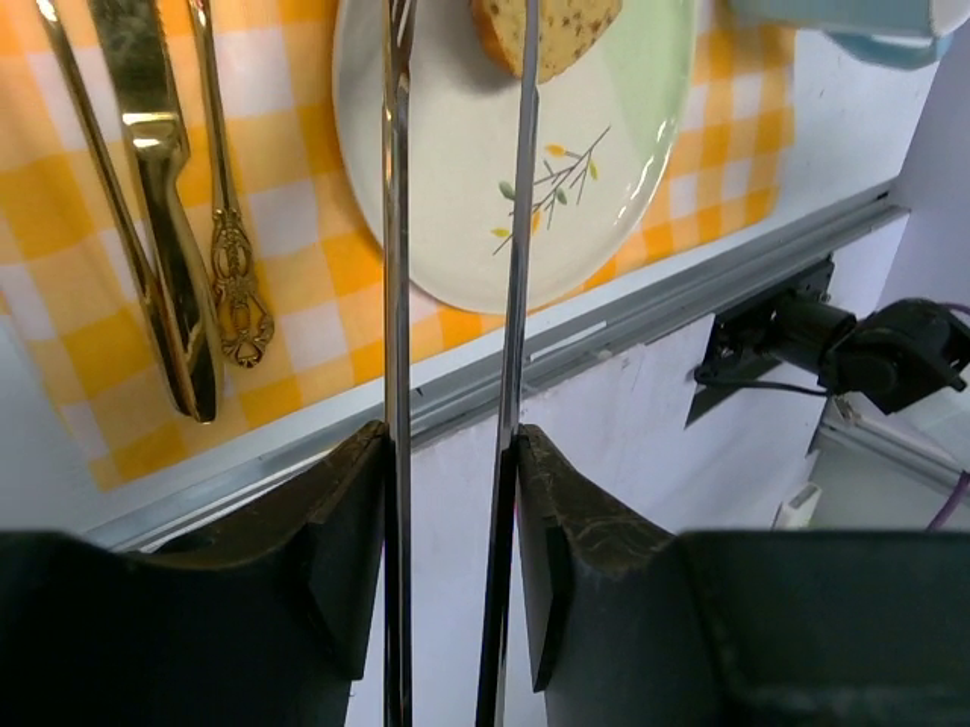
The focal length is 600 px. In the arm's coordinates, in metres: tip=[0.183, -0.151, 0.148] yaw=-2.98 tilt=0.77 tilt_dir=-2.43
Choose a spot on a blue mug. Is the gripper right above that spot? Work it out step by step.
Blue mug: pixel (854, 26)
Where the gripper would land: (261, 292)
Gap right in the picture ≈ 0.278 m
Gap up in the picture ≈ 0.092 m
Picture right, in the arm's axes = (cos(yaw), sin(yaw)) = (cos(-2.98), sin(-2.98)) = (-0.987, -0.161)
Picture up, in the arm's axes = (-sin(yaw), cos(yaw)) = (0.161, -0.987)
Move = gap right * picture right + gap up * picture up = 0.278 * (-0.987, -0.161) + 0.092 * (0.161, -0.987) = (-0.260, -0.136) m
Target = tip + move = (0.183, -0.151) + (-0.260, -0.136) = (-0.077, -0.287) m
Length of the move = sqrt((-0.260)^2 + (-0.136)^2) = 0.293 m
Lined up (within 0.02 m)? 0.293 >= 0.02, so no
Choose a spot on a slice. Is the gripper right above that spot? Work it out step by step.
Slice: pixel (570, 23)
Where the gripper would land: (261, 292)
Gap right in the picture ≈ 0.128 m
Gap up in the picture ≈ 0.093 m
Picture right, in the arm's axes = (cos(yaw), sin(yaw)) = (cos(-2.98), sin(-2.98)) = (-0.987, -0.161)
Picture up, in the arm's axes = (-sin(yaw), cos(yaw)) = (0.161, -0.987)
Move = gap right * picture right + gap up * picture up = 0.128 * (-0.987, -0.161) + 0.093 * (0.161, -0.987) = (-0.111, -0.112) m
Target = tip + move = (0.183, -0.151) + (-0.111, -0.112) = (0.072, -0.263) m
Length of the move = sqrt((-0.111)^2 + (-0.112)^2) = 0.158 m
Lined up (within 0.02 m)? 0.158 >= 0.02, so no
